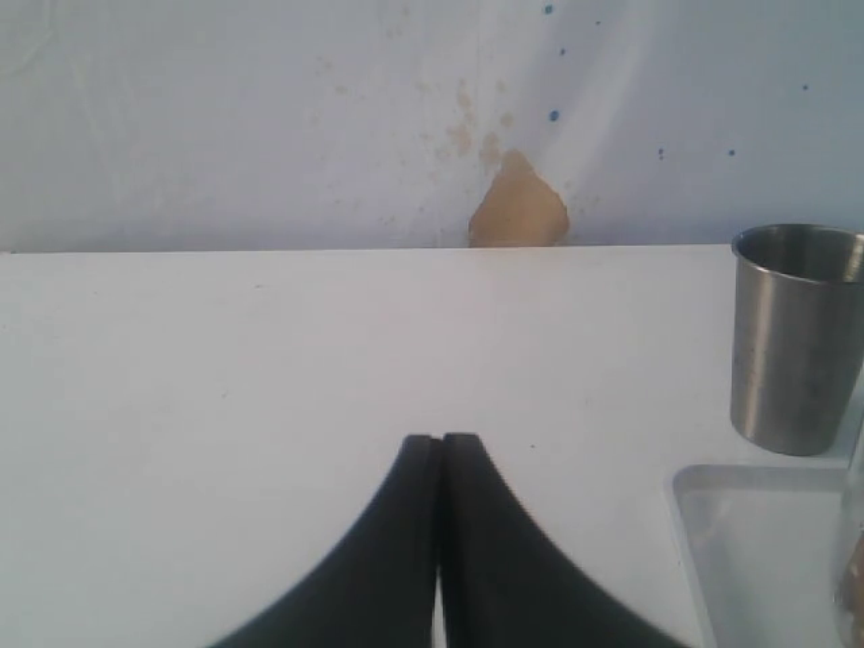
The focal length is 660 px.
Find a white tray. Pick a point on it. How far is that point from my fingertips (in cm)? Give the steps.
Where the fingertips would meet: pixel (439, 471), depth ≈ 12.0 cm
White tray: pixel (753, 527), depth ≈ 36.0 cm
Forward = object depth − fingertip depth = 36.0 − 12.0 = 24.0 cm
Right of the fingertips ≈ 17.2 cm
Down from the fingertips ≈ 9.3 cm
Distance = √(forward² + right² + down²) = √(24.0² + 17.2² + 9.3²) = 31.0 cm
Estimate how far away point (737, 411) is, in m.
0.432
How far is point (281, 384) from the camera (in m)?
0.506
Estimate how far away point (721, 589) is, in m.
0.324
